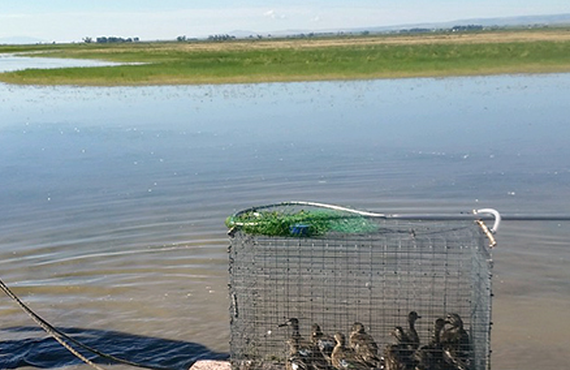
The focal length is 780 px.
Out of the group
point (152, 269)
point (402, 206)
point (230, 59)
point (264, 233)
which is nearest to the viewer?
point (264, 233)

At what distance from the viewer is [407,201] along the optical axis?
1230 cm

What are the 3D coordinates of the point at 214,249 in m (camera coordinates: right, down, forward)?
(-0.92, 0.84, 10.06)

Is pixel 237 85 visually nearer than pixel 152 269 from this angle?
No

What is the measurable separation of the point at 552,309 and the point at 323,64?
121 ft

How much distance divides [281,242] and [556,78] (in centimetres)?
2784

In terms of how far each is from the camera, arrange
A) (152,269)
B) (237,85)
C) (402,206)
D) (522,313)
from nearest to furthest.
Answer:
1. (522,313)
2. (152,269)
3. (402,206)
4. (237,85)

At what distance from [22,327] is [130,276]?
1727 mm

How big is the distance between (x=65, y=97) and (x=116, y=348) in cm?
2774

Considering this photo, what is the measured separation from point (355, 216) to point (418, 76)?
3199 centimetres

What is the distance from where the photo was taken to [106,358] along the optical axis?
269 inches

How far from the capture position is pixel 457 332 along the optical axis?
568cm

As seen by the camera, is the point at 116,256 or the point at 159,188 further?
the point at 159,188

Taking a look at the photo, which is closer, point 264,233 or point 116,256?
point 264,233

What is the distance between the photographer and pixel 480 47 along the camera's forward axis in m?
59.9

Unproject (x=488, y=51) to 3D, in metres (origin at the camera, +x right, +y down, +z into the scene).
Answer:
(12.90, -8.48, 51.77)

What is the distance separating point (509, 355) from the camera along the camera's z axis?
6.87 metres

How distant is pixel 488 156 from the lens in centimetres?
1636

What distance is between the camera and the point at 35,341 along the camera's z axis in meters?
7.25

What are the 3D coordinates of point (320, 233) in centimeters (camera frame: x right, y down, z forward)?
(24, 34, 541)

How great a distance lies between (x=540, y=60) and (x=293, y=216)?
3922cm

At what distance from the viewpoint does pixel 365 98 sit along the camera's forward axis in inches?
1108

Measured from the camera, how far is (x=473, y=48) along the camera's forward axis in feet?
190
